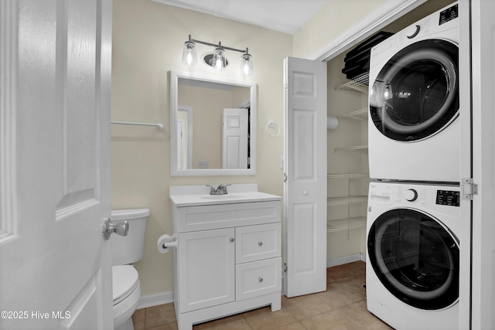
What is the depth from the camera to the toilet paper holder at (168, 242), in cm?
176.6
